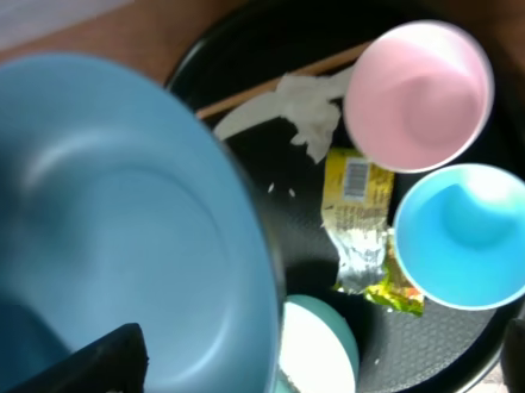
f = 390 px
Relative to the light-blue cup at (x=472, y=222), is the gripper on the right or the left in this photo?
left
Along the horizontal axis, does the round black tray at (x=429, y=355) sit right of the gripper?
yes
